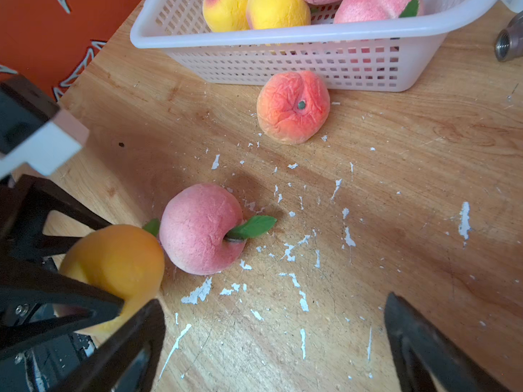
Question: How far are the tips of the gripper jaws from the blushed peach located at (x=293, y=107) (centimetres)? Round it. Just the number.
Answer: 16

